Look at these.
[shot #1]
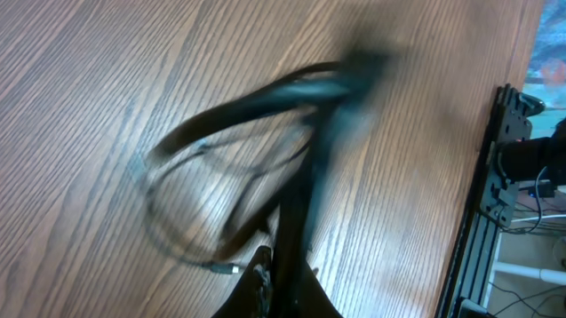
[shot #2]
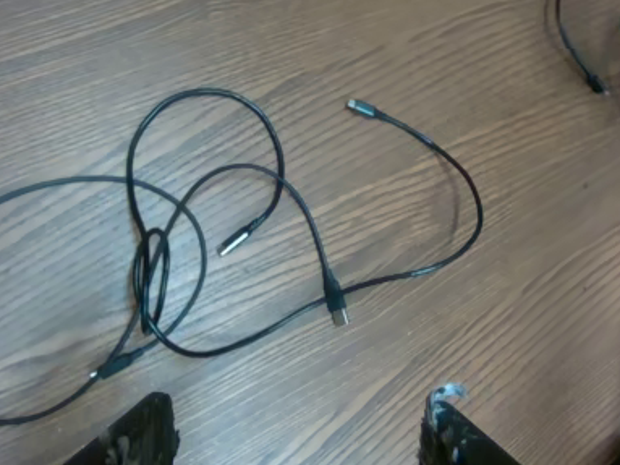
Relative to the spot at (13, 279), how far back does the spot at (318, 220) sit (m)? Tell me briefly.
It's 0.088 m farther away.

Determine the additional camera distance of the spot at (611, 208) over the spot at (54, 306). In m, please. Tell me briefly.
Depth difference is 0.203 m.

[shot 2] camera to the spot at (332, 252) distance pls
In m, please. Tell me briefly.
The spot at (332, 252) sits about 0.478 m away.

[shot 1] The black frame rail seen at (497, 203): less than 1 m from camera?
Yes

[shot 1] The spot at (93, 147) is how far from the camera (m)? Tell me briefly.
It's about 0.300 m away.

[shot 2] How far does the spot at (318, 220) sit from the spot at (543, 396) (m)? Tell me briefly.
It comes to 0.291 m.

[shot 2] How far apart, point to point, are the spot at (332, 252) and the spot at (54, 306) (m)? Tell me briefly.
approx 0.233 m

